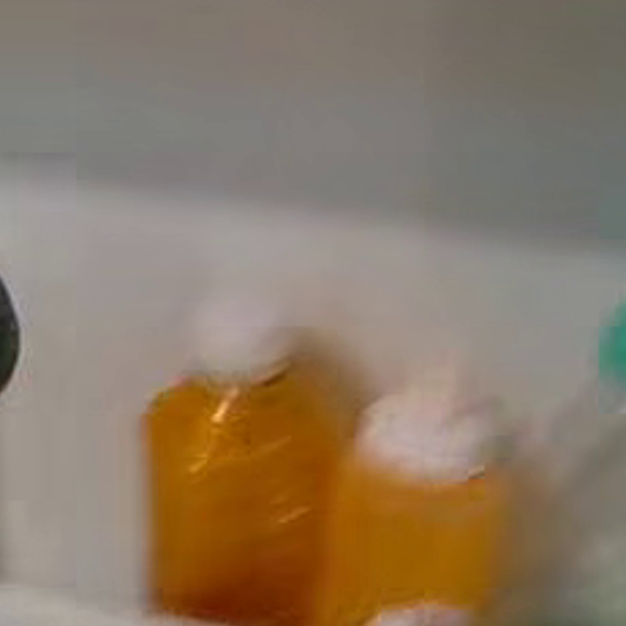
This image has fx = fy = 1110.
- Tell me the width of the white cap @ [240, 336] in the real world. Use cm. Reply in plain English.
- Maybe 3.2 cm.
